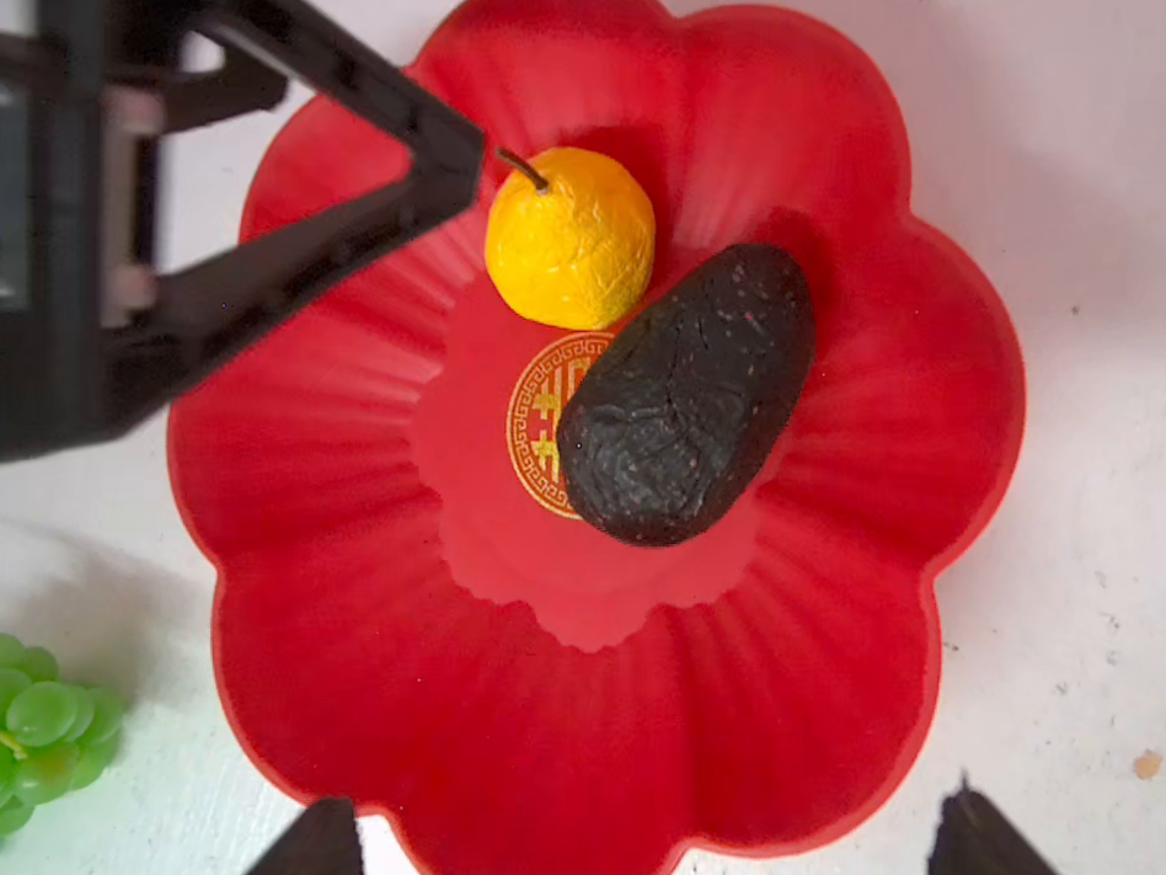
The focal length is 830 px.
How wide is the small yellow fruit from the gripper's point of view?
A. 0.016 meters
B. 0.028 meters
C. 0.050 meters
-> C
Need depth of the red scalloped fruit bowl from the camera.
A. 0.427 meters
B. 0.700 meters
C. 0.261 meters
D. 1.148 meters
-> C
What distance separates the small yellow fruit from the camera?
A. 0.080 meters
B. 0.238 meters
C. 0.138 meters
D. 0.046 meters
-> B
